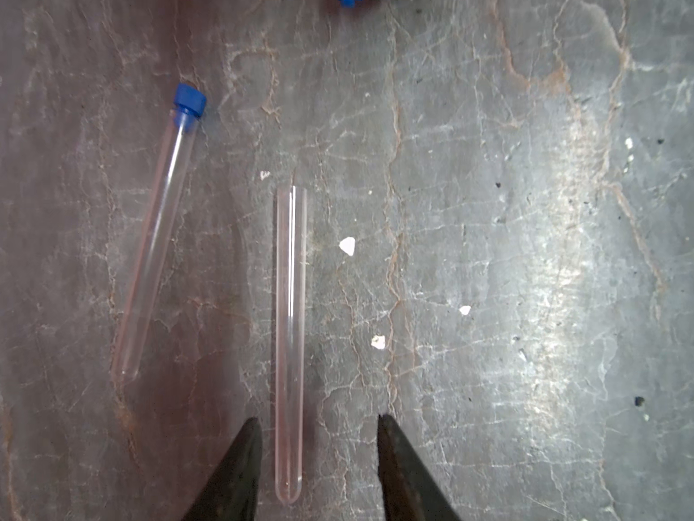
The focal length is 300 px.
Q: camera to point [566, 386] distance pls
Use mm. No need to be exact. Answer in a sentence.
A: From the look of it, point [566, 386] is 146 millimeters from the camera.
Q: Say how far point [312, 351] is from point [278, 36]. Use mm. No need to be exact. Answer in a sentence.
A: The vector from point [312, 351] to point [278, 36] has a length of 164 millimeters.
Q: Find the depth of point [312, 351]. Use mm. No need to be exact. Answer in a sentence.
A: In camera coordinates, point [312, 351] has a depth of 161 millimeters.
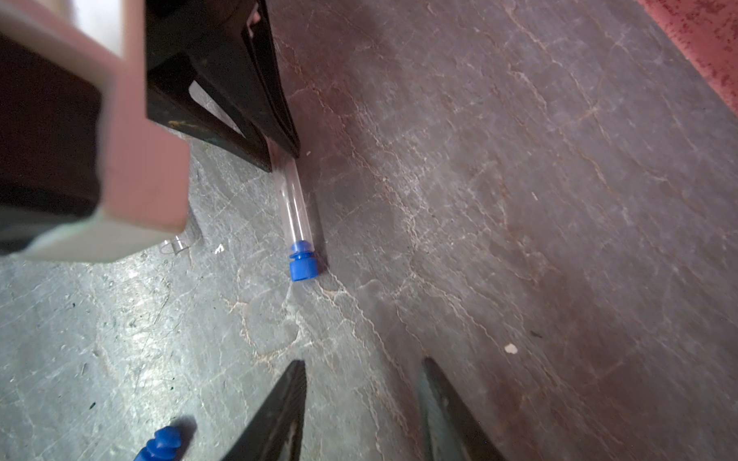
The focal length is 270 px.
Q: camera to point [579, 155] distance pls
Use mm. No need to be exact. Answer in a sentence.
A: From the look of it, point [579, 155] is 217 millimeters from the camera.
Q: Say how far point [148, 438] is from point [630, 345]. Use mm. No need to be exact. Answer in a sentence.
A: The vector from point [148, 438] to point [630, 345] has a length of 280 millimeters.
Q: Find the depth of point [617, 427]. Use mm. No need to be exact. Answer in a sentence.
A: In camera coordinates, point [617, 427] has a depth of 166 millimeters.
